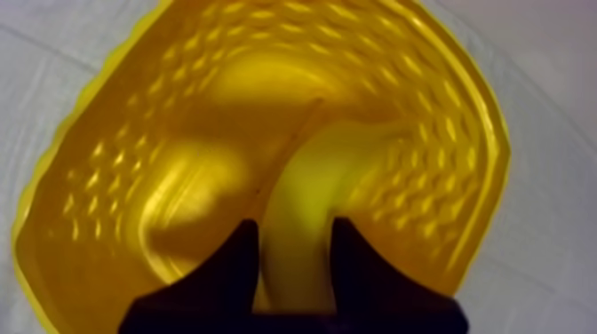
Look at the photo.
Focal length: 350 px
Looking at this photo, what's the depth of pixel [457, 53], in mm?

About 161 mm

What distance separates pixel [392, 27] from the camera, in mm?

About 170 mm

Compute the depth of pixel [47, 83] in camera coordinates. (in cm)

About 19.4 cm

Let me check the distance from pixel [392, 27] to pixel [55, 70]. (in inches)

About 9.1 in

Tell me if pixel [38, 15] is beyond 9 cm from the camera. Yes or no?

Yes

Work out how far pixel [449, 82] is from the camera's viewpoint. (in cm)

About 17.4 cm

